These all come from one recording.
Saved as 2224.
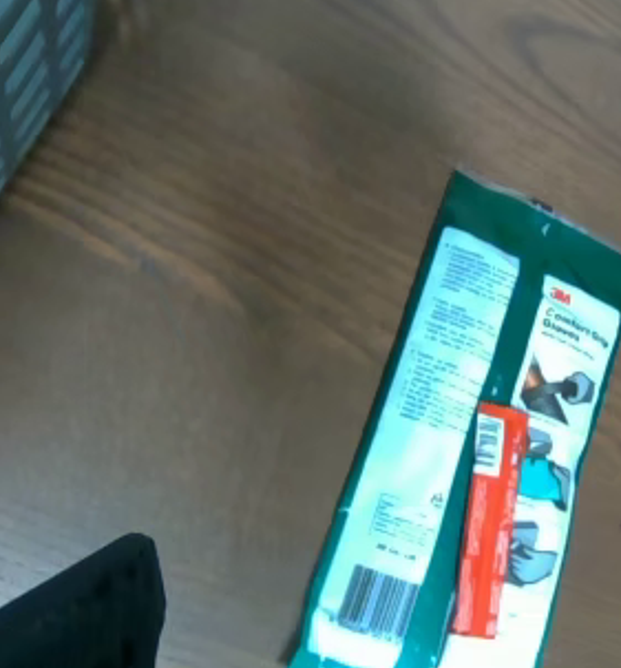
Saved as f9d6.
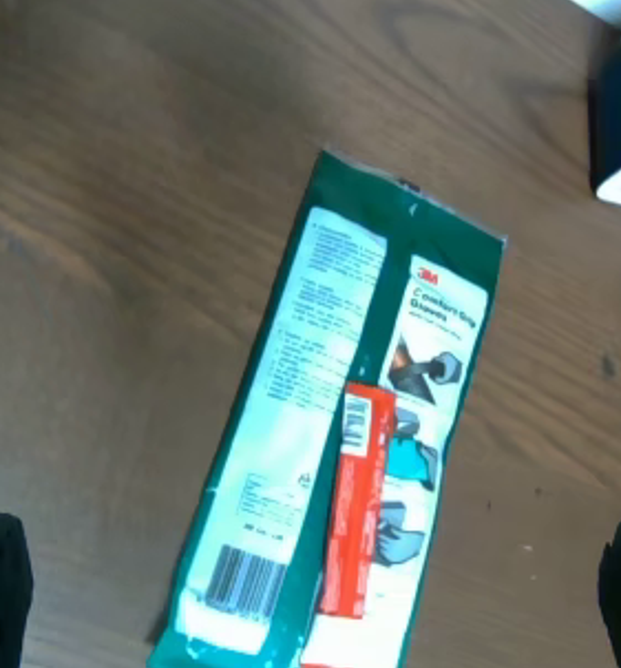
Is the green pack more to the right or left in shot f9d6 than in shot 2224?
Left.
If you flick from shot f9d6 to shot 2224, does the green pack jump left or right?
Right.
